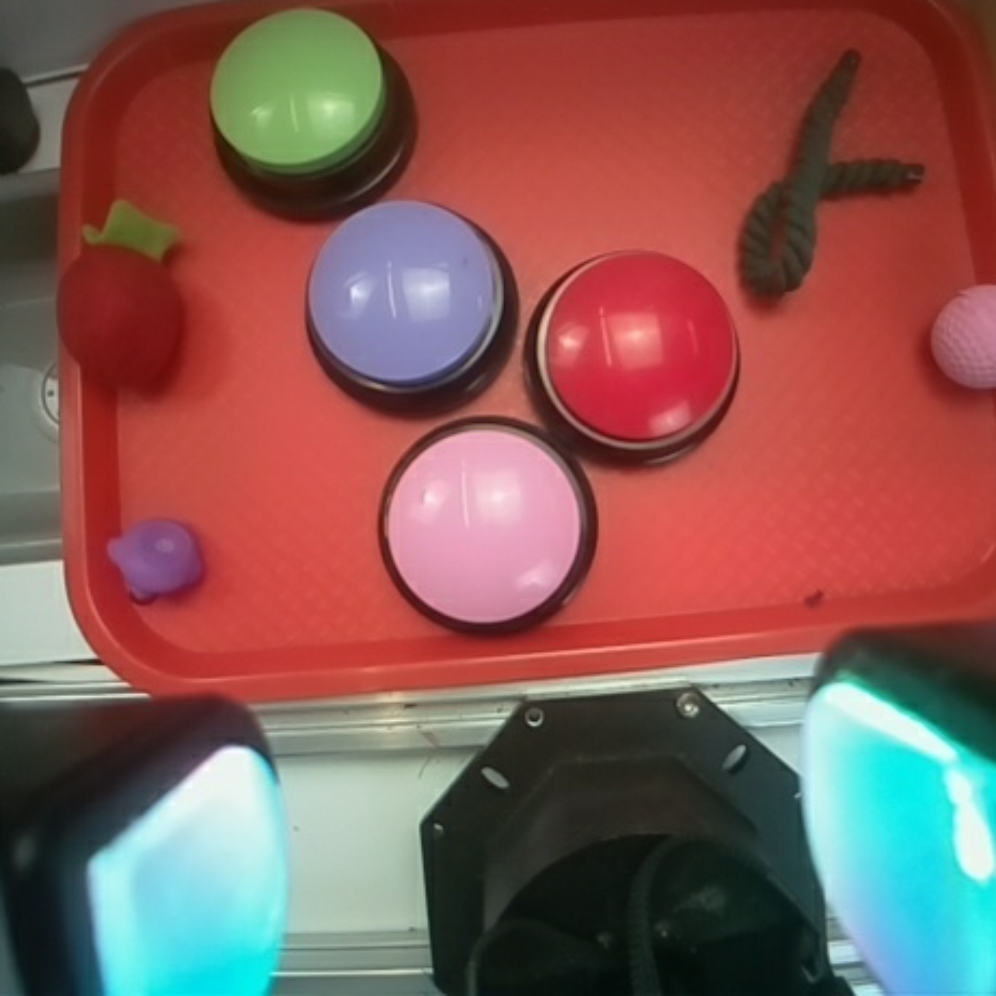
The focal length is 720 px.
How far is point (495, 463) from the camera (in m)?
0.268
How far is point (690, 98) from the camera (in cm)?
31.1
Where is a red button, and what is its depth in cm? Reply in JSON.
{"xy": [634, 353], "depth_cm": 27.1}
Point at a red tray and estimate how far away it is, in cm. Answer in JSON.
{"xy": [979, 502], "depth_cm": 29.7}
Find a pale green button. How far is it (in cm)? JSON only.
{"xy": [303, 100], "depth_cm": 28.5}
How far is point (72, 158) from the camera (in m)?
0.311
